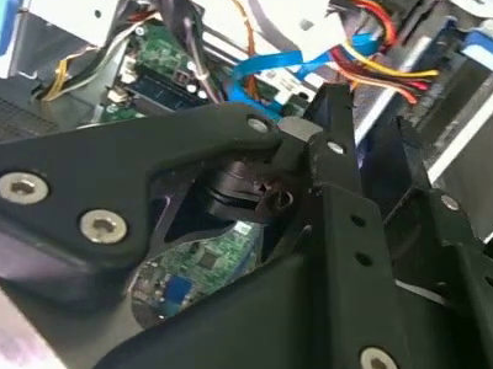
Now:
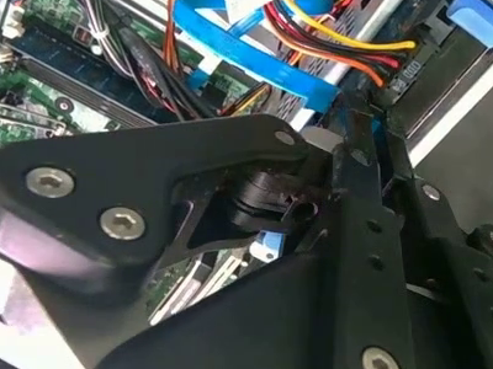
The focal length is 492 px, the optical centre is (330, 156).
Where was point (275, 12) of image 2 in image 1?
[338, 55]
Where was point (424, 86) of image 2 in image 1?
[448, 102]
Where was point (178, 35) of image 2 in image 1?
[257, 75]
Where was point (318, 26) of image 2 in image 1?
[368, 62]
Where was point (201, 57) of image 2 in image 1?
[276, 90]
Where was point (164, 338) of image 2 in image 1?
on the gripper
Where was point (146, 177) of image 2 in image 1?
on the gripper
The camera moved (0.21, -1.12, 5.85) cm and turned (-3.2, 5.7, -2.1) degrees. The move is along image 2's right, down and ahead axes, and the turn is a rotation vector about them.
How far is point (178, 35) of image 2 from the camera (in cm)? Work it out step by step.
Same point in image 1: (257, 75)
Lens distortion: small
Without the rotation = (257, 75) rotated by (3.2, -5.7, 2.1) degrees = (209, 41)
Parallax in x = 209 − 178 = 31 px
Pixels from centre = 209 − 330 = -121 px
Depth = (focal length × move right − pixels from centre × move ahead) ÷ parallax = (492 × 0.21 − (-121) × 5.85) ÷ 31 = (103.32 − (-707.85)) ÷ 31 = 811.17 ÷ 31 = 26.2 cm
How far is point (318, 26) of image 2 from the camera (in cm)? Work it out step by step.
Same point in image 1: (368, 62)
Lens distortion: small
Without the rotation = (368, 62) rotated by (3.2, -5.7, 2.1) degrees = (323, 34)
Parallax in y = 34 − 26 = 8 px, too small to triangulate
Depth ≈ 15.1 cm
